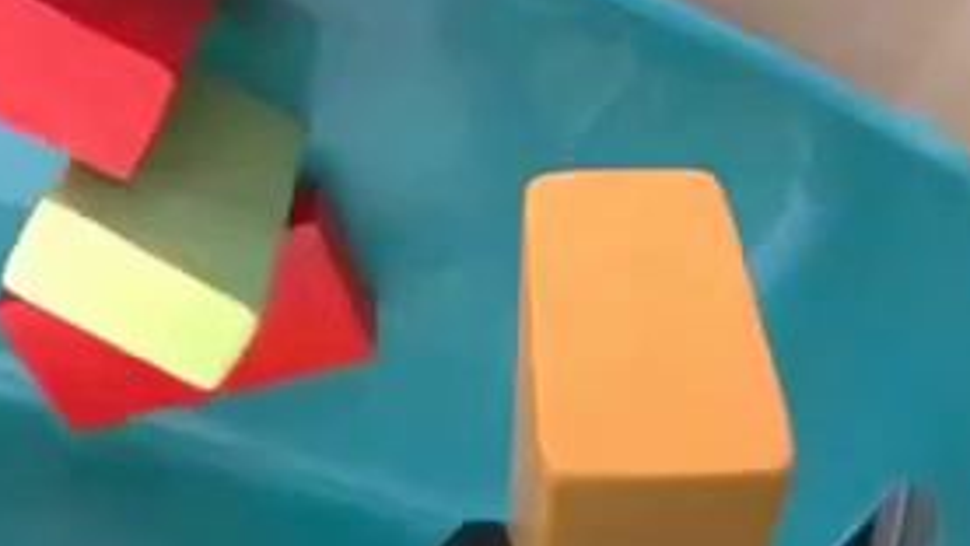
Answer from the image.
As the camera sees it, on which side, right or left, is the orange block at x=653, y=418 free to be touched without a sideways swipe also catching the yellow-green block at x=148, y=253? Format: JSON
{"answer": "right"}
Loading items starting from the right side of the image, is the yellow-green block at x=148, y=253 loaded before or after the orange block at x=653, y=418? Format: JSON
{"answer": "after"}
